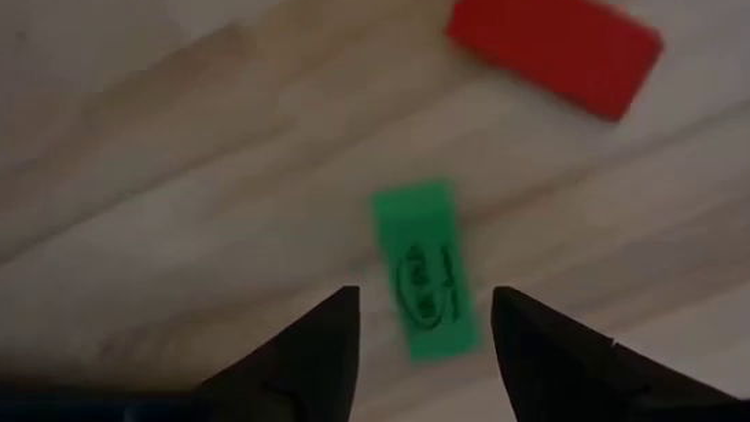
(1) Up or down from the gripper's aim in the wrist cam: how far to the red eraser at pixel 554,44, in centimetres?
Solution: Shift 6.1 centimetres up to line up.
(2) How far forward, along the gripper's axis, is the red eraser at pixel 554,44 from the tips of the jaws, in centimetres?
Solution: 1.3 centimetres along the approach axis.
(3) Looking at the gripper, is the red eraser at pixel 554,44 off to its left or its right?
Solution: Right, judging by the image.
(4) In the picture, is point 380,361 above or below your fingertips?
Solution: Point 380,361 appears below the fingertips in the picture.
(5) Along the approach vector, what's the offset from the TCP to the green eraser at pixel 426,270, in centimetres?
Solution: The green eraser at pixel 426,270: 1.4 centimetres.
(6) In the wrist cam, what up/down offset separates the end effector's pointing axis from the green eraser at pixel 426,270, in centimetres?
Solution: Should be 0.5 centimetres up.
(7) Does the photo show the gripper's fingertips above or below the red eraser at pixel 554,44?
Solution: The gripper's fingertips appear below the red eraser at pixel 554,44 in the photo.
